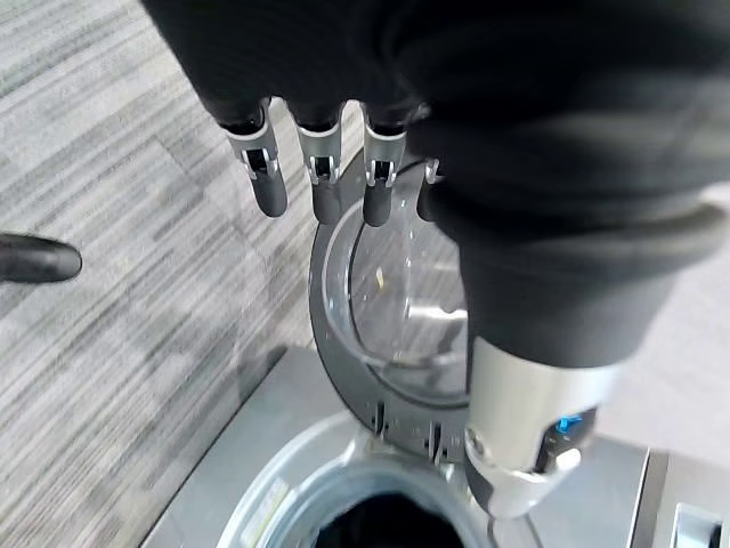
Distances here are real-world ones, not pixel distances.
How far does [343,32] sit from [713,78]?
0.149ft

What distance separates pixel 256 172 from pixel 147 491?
0.680 metres

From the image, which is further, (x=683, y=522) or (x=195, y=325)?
(x=195, y=325)

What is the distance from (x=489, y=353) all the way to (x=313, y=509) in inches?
21.87

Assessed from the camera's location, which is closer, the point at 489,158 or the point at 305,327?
the point at 489,158

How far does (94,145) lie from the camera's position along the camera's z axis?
52.7 centimetres

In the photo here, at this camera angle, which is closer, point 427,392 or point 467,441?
point 467,441

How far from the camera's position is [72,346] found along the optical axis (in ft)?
1.731

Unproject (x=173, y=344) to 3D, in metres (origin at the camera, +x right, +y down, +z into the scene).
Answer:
(-0.345, 0.085, 0.623)

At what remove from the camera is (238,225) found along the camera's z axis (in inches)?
27.03

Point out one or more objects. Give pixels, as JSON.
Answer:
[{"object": "door", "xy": [388, 331]}]

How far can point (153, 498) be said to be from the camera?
615 mm

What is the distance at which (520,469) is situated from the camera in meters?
0.090

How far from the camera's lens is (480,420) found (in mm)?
88

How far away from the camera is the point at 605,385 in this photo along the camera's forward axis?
2.58 inches

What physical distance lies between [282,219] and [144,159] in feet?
0.843

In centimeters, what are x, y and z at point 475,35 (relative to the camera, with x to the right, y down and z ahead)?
(1.2, -3.1, 4.3)

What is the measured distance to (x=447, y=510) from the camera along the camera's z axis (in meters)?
0.418
